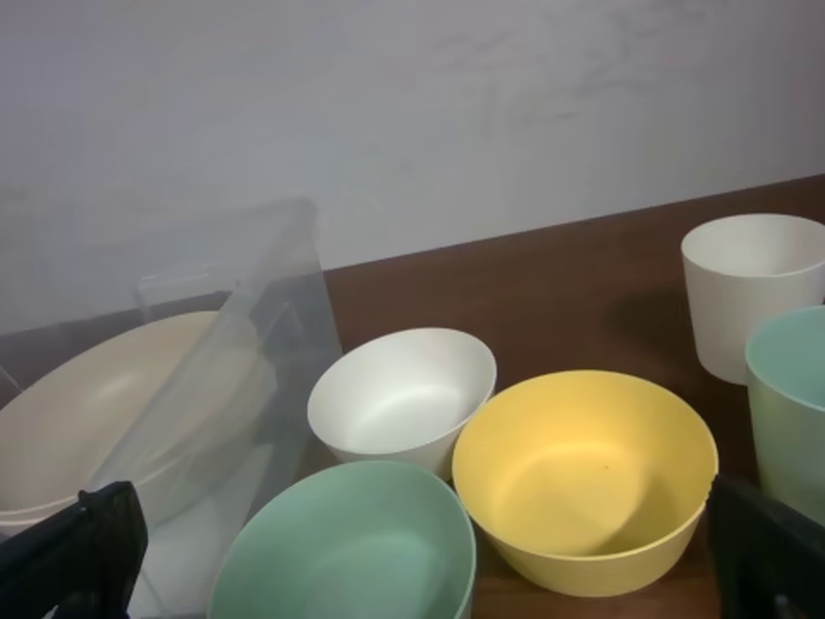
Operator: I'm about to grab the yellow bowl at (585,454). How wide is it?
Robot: 11.7 cm.
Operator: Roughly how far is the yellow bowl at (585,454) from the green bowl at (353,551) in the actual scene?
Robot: 13.9 cm.
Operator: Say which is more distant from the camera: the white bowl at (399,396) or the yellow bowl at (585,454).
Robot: The white bowl.
